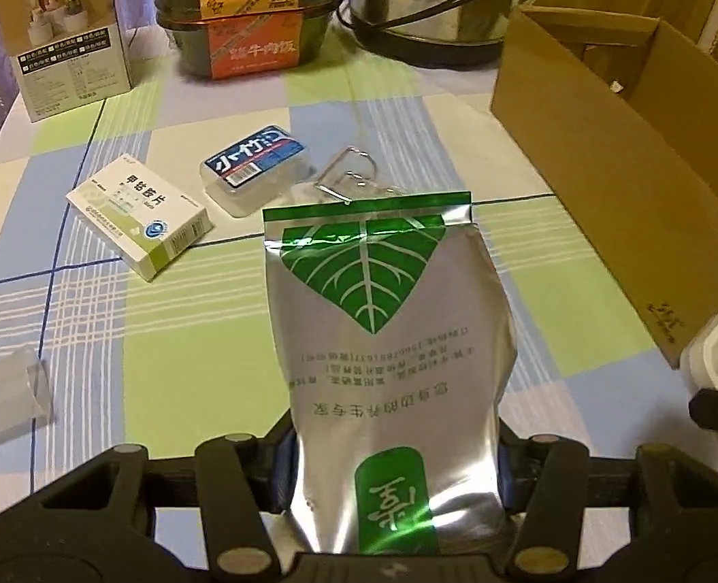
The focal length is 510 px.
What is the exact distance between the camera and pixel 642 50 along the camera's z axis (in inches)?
18.87

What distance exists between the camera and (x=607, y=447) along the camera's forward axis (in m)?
0.294

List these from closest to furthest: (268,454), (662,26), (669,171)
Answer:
(268,454) → (669,171) → (662,26)

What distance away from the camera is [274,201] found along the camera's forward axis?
41.9 centimetres

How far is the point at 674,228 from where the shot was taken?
297 millimetres

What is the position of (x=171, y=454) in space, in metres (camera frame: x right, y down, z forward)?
(-0.116, 0.099, 0.285)

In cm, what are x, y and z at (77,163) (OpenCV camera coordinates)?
(-28.5, -12.8, 44.6)

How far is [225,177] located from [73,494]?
34.6 cm

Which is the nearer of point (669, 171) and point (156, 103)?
point (669, 171)

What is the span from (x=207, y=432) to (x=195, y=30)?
39.6cm

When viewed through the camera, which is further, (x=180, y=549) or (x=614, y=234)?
(x=614, y=234)

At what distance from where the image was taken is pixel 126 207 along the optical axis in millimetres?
378

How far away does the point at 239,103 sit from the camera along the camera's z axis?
0.507 m

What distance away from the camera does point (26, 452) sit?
0.276 m

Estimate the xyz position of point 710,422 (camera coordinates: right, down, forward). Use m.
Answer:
(0.142, 0.054, 0.165)

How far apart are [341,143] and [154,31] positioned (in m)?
0.388

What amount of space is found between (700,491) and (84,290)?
40.1cm

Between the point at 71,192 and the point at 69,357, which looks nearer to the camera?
the point at 69,357

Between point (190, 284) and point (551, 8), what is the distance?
42.2 centimetres

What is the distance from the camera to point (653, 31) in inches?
18.02

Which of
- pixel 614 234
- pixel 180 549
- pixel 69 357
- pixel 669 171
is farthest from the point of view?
pixel 614 234

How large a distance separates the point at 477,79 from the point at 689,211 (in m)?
0.351

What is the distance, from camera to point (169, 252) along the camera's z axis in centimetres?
37.0
